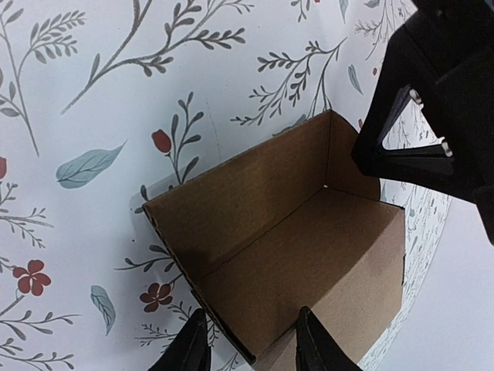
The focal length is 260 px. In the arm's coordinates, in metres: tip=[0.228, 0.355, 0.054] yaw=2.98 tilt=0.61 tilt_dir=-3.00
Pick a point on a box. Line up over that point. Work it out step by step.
Box: at (282, 229)
Going straight down, the gripper lands at: (226, 295)
Gap right in the picture ≈ 0.043 m
Gap up in the picture ≈ 0.015 m
Picture right, in the arm's axes = (cos(yaw), sin(yaw)) = (cos(2.98), sin(2.98)) = (-0.987, 0.161)
Picture up, in the arm's axes = (-sin(yaw), cos(yaw)) = (-0.161, -0.987)
Move = gap right * picture right + gap up * picture up = 0.043 * (-0.987, 0.161) + 0.015 * (-0.161, -0.987) = (-0.045, -0.008) m
Target = tip + move = (0.228, 0.355) + (-0.045, -0.008) = (0.183, 0.347) m
Length of the move = sqrt((-0.045)^2 + (-0.008)^2) = 0.046 m
Lined up before moving (within 0.02 m)? 0.046 >= 0.02, so no
